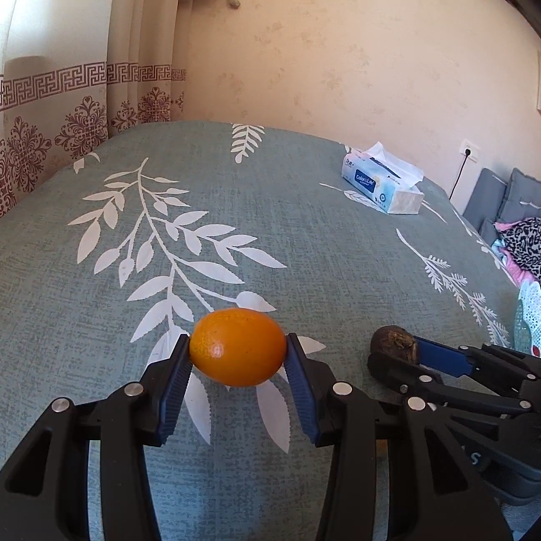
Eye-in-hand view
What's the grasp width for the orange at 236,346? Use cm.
4.2 centimetres
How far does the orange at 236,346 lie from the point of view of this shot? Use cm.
10.1 centimetres
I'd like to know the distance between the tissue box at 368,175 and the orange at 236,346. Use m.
0.355 metres
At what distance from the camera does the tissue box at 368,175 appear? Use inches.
13.1 inches
